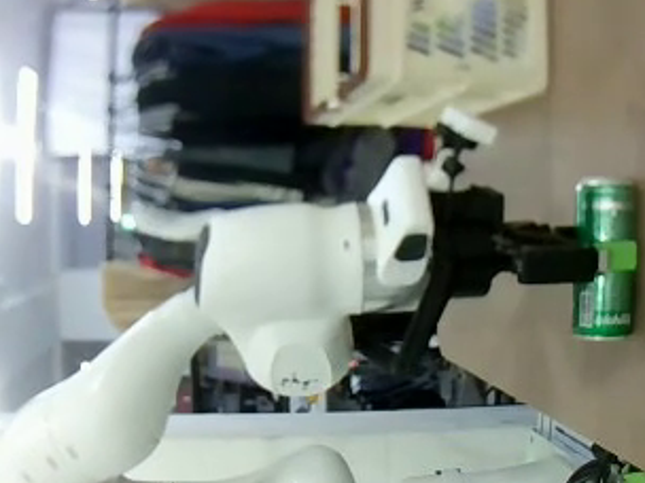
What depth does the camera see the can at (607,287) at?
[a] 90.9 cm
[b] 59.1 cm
[b]
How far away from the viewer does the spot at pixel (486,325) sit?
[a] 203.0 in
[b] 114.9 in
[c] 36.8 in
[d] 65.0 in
[c]
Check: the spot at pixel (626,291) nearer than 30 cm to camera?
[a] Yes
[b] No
[b]
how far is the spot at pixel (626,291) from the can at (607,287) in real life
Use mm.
18 mm
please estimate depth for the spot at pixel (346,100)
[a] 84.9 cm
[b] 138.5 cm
[a]
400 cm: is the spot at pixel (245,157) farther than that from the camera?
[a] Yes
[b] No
[b]
